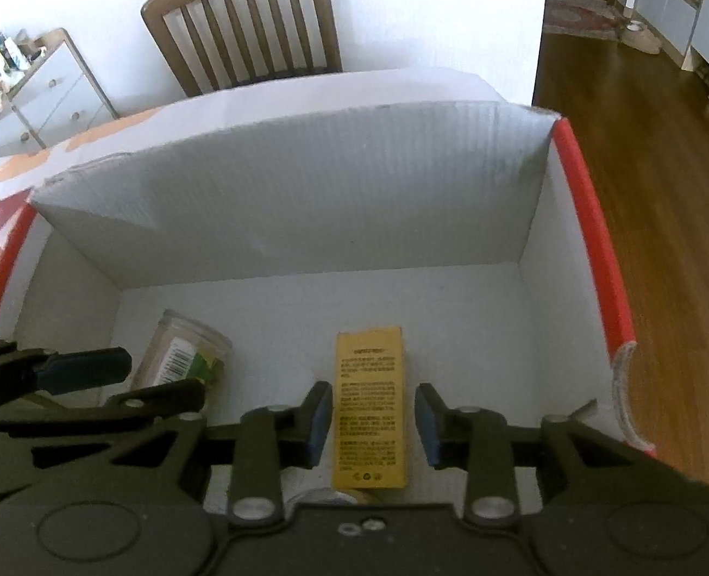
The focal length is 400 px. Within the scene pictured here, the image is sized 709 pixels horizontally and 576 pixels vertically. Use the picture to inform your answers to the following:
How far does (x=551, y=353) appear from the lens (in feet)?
0.509

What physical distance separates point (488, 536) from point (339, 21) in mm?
1071

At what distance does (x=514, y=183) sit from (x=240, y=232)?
139mm

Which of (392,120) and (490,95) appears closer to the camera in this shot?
(392,120)

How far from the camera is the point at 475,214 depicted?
186mm

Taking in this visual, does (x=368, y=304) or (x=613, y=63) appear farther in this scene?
(x=613, y=63)

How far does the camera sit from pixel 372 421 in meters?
0.162

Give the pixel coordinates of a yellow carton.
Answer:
(370, 409)

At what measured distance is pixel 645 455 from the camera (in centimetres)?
6.1

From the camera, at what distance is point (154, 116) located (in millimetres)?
373

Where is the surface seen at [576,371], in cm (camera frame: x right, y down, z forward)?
(7.7, 2.9, 12.4)

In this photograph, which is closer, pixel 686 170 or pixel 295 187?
pixel 295 187

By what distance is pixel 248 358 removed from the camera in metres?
0.220

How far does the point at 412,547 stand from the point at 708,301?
1350 mm

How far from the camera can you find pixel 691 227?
1.005 m

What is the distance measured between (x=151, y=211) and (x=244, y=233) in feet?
0.174

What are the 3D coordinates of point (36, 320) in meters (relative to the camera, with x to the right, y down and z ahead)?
(-0.181, 0.017, 0.176)

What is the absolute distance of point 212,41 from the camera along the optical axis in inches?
33.62
